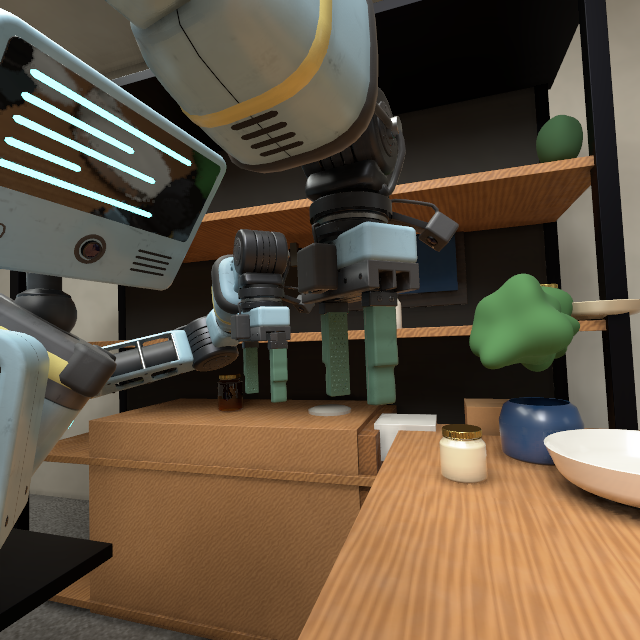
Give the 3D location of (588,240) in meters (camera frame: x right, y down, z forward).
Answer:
(1.314, -0.389, 1.924)

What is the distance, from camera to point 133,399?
91.38 inches

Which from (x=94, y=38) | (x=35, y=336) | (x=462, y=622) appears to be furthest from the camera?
(x=94, y=38)

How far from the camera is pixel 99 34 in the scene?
253.6 centimetres

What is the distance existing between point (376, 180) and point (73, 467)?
3350 mm

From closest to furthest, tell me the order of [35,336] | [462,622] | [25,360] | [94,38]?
[25,360] → [35,336] → [462,622] → [94,38]

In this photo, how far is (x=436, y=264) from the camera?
177.0 centimetres

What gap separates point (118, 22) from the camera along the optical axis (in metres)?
2.448

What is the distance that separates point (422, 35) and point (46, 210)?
1.500 m

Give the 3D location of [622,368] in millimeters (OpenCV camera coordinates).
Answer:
(821, 132, 1068)

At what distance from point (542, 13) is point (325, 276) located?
5.331 ft

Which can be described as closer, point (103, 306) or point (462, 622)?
point (462, 622)

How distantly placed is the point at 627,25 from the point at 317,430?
2.415m

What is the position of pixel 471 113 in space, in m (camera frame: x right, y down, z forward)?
(0.696, -0.948, 1.806)

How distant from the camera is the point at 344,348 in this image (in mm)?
356

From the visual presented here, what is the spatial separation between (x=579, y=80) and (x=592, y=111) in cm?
116.7

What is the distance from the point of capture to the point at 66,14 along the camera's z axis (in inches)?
93.50

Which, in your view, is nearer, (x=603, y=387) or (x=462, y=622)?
(x=462, y=622)

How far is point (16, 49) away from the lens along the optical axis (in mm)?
326

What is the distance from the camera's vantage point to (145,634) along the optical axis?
148.0 cm

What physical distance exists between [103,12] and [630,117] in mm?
2972

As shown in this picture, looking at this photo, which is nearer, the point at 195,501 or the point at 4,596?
the point at 4,596

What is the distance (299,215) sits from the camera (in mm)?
1471
